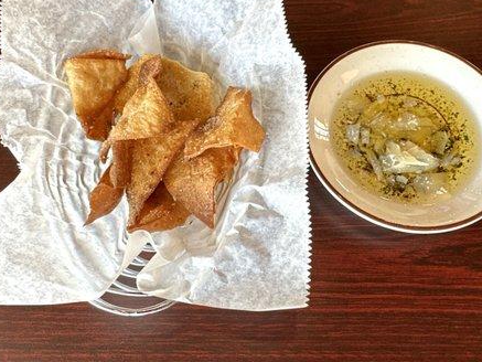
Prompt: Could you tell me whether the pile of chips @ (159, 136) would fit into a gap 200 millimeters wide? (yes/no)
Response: Yes

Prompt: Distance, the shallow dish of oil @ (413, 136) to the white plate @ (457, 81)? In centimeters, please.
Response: 5.7 centimeters

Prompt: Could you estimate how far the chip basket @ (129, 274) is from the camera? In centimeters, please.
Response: 63.7 centimeters

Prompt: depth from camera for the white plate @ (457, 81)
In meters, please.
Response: 0.704 meters

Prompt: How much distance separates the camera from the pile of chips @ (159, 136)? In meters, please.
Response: 0.615 meters

